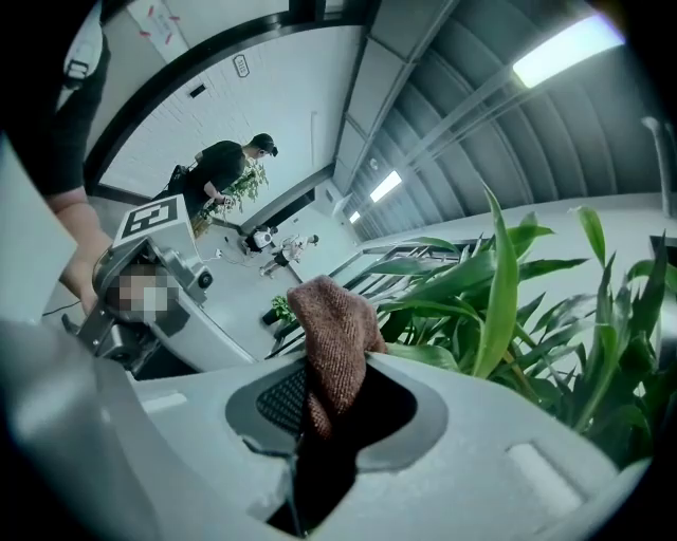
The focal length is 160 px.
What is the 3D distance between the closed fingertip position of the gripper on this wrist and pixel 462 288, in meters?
0.16

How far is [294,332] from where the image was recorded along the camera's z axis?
247.3 centimetres

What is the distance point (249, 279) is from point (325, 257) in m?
2.17

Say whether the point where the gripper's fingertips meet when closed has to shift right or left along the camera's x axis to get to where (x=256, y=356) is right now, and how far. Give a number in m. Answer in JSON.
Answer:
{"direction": "left", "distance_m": 1.144}

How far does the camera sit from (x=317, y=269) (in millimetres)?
4486

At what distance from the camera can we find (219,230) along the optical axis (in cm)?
281.8

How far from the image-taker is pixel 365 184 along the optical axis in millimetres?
3592

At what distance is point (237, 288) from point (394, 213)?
11.600 feet

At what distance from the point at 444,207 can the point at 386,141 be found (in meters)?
1.41

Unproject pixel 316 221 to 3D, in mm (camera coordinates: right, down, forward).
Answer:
(-667, -1434, 4446)

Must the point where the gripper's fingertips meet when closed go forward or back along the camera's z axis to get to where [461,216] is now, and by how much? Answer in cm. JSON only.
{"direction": "forward", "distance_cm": 174.5}

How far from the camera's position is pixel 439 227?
216.3 cm

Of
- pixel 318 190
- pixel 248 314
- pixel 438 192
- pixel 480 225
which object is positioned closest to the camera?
pixel 480 225

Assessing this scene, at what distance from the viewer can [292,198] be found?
12.902 feet

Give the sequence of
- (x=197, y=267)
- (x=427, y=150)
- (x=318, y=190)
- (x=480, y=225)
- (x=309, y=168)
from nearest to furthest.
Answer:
(x=197, y=267)
(x=480, y=225)
(x=427, y=150)
(x=309, y=168)
(x=318, y=190)

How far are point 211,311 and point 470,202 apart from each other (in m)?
3.60

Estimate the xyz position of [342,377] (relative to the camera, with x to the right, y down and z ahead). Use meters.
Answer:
(0.001, 0.061, 0.080)

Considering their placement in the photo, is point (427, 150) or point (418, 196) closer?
point (427, 150)

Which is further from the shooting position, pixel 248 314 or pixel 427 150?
pixel 248 314

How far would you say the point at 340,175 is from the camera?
3702 millimetres

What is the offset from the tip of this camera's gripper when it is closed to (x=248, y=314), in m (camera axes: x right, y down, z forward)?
(-1.485, 0.656, 2.219)

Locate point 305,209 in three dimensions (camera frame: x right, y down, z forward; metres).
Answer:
(-1.017, -1.794, 4.422)

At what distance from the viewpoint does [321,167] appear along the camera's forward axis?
3.75 metres

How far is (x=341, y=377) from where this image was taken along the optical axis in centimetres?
8.0

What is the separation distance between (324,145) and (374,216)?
2.24m

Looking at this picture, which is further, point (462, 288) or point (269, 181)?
point (269, 181)

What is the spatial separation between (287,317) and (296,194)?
3158mm
